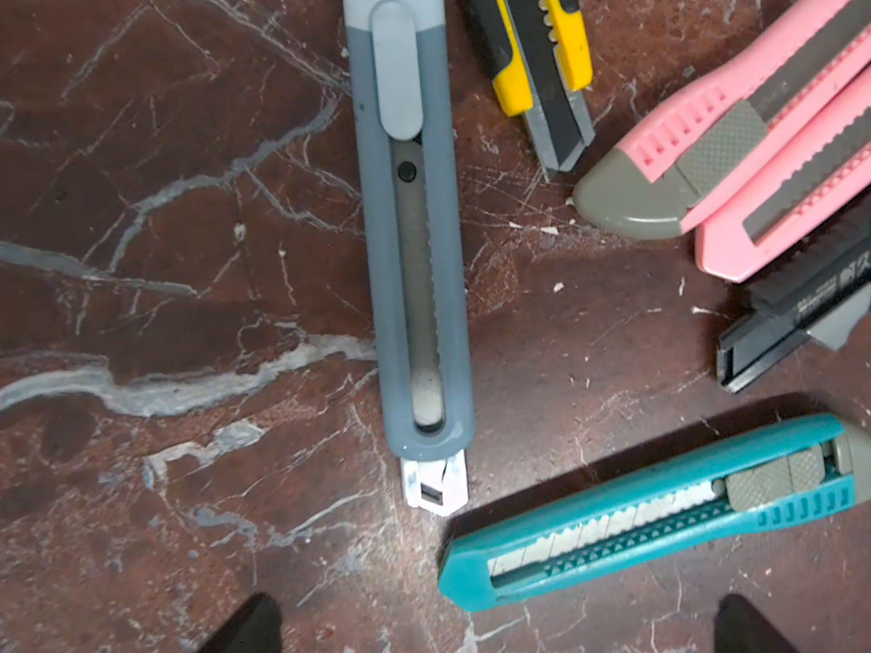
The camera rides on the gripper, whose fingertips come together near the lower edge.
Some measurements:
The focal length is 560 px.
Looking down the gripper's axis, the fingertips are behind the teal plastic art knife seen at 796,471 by 0.079 metres.
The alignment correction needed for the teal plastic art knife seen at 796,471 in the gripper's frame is 0.097 metres right and 0.039 metres down.
